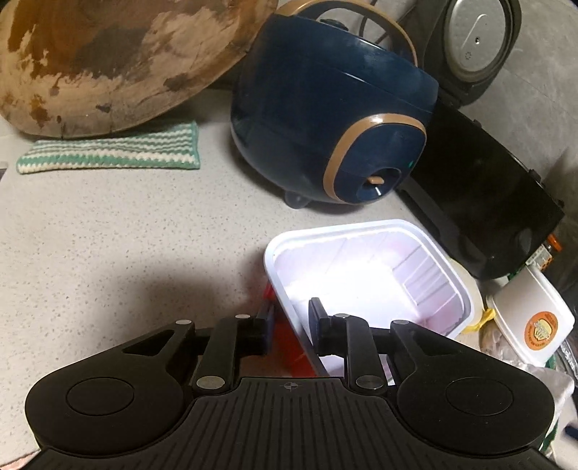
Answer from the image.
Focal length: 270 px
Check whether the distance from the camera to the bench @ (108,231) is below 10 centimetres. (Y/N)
N
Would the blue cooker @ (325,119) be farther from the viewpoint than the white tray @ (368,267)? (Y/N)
N
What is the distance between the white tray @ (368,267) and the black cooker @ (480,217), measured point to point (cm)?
It's about 19 centimetres.
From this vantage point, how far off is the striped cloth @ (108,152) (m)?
Depth: 0.23 metres.
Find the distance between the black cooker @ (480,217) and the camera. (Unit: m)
Estimated at 0.28 metres.
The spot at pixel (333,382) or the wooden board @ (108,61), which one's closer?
That's the spot at pixel (333,382).
